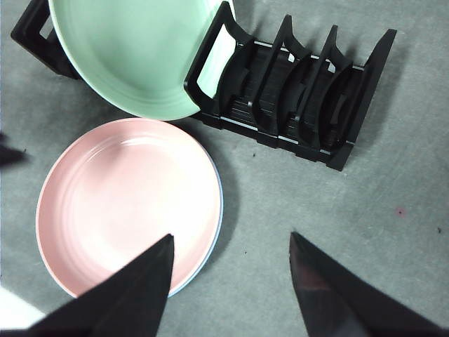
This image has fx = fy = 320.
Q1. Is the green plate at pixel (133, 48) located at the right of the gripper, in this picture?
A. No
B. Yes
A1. A.

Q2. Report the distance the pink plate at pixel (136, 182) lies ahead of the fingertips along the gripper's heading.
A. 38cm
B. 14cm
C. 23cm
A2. C.

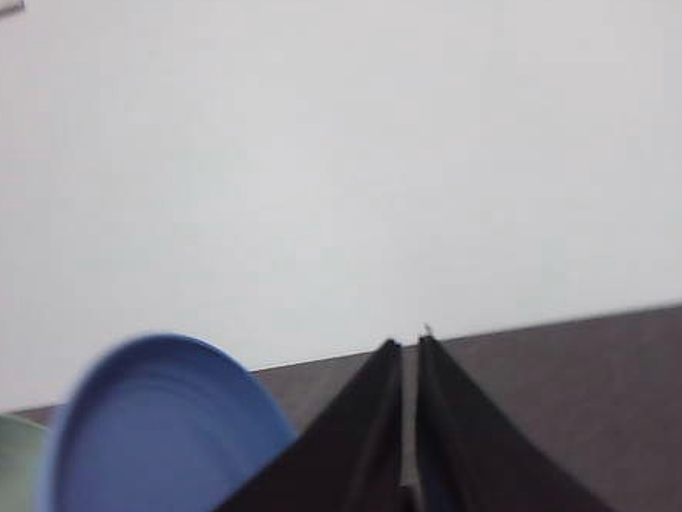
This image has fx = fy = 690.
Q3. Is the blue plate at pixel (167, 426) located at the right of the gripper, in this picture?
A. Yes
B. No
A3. B.

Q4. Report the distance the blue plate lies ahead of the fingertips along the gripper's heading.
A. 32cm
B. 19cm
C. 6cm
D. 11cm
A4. B.

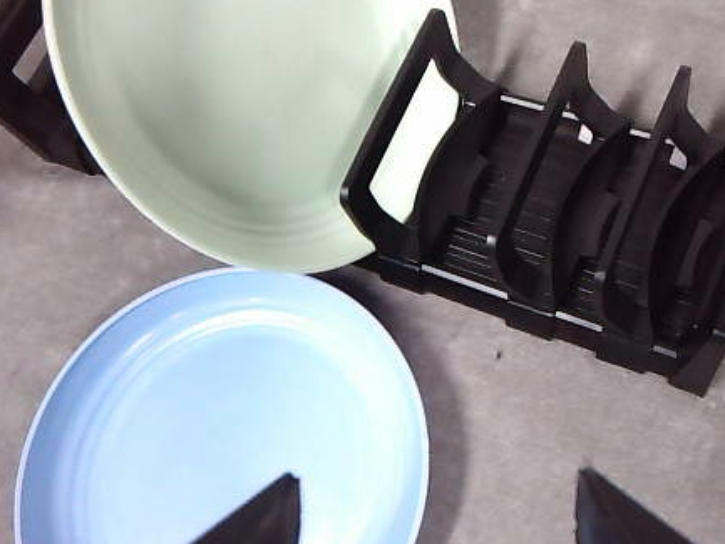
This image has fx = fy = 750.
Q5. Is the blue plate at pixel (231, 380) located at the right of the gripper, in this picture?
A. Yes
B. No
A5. B.

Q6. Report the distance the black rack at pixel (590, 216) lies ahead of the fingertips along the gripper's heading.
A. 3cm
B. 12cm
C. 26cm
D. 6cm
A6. C.

